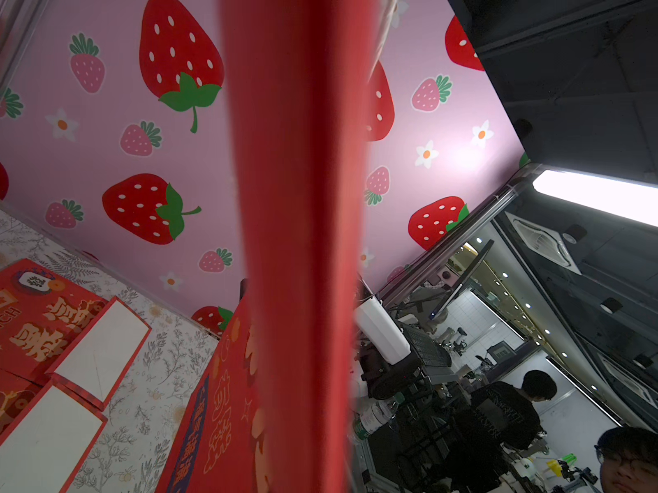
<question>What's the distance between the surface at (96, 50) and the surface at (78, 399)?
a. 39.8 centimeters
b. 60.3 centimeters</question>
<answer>b.</answer>
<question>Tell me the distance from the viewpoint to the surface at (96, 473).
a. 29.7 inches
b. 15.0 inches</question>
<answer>b.</answer>
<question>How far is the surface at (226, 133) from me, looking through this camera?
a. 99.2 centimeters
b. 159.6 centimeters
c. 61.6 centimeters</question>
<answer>c.</answer>
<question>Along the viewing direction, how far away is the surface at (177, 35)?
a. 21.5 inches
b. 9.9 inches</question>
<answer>a.</answer>
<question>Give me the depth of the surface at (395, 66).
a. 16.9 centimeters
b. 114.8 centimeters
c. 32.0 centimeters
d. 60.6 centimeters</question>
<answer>d.</answer>
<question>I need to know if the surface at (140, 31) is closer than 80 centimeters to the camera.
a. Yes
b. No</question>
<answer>a.</answer>
